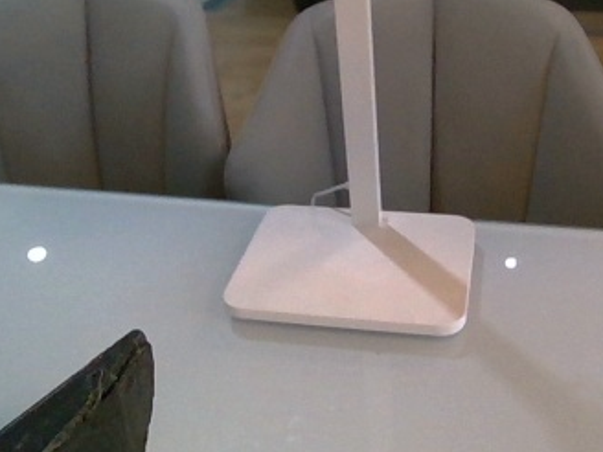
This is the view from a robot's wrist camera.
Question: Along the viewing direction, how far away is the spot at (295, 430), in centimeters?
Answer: The spot at (295, 430) sits about 57.5 cm away.

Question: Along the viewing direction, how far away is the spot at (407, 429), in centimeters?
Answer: The spot at (407, 429) sits about 56.3 cm away.

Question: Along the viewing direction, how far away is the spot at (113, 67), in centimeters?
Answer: The spot at (113, 67) sits about 104.7 cm away.

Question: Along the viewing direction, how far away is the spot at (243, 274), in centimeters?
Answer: The spot at (243, 274) sits about 70.8 cm away.

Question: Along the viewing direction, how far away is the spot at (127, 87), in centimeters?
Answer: The spot at (127, 87) sits about 104.5 cm away.

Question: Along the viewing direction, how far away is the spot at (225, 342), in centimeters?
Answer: The spot at (225, 342) sits about 66.6 cm away.

